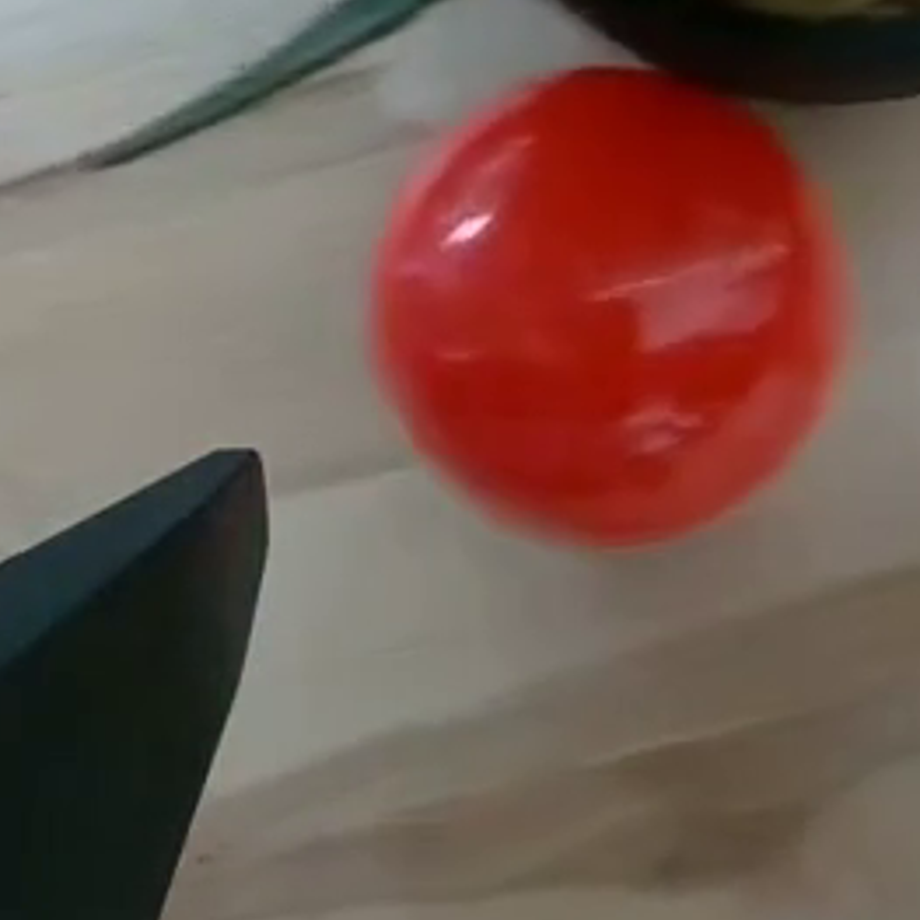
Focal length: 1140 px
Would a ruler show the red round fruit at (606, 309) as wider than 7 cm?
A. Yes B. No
B.
